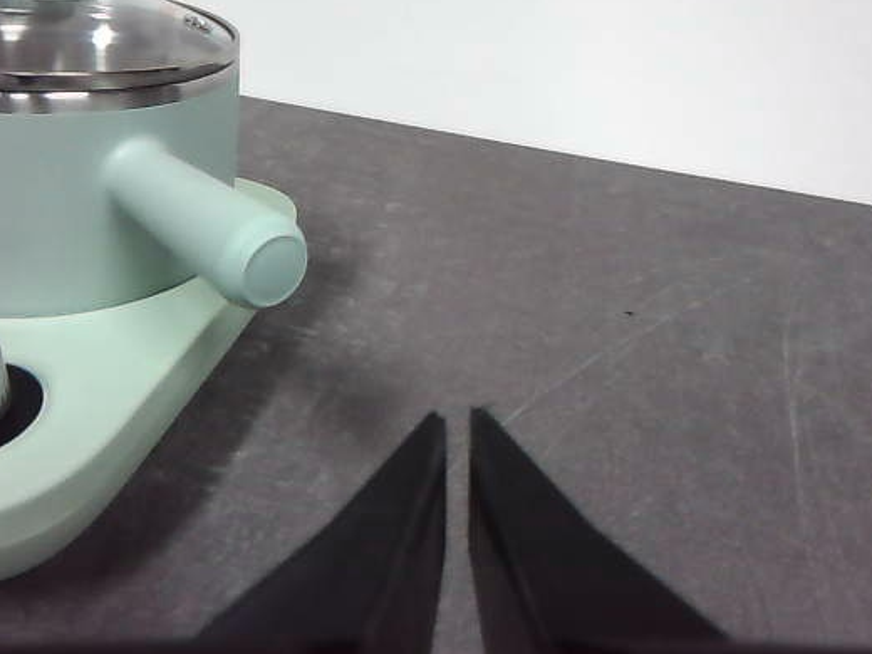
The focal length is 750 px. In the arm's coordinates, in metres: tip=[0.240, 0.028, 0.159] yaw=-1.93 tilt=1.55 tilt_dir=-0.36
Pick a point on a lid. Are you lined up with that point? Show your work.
Lid: pixel (56, 31)
Going straight down, the gripper lands: below the picture
Gap right in the picture ≈ -0.146 m
Gap up in the picture ≈ 0.181 m
Picture right, in the arm's axes = (cos(yaw), sin(yaw)) = (cos(-1.93), sin(-1.93)) = (-0.352, -0.936)
Picture up, in the arm's axes = (-sin(yaw), cos(yaw)) = (0.936, -0.352)
Move = gap right × picture right + gap up × picture up = -0.146 × (-0.352, -0.936) + 0.181 × (0.936, -0.352) = (0.221, 0.073) m
Target = tip + move = (0.240, 0.028) + (0.221, 0.073) = (0.461, 0.101) m
Length of the move = √(0.221² + 0.073²) = 0.233 m
Lined up (within 0.02 m)? 0.233 ≥ 0.02, so no
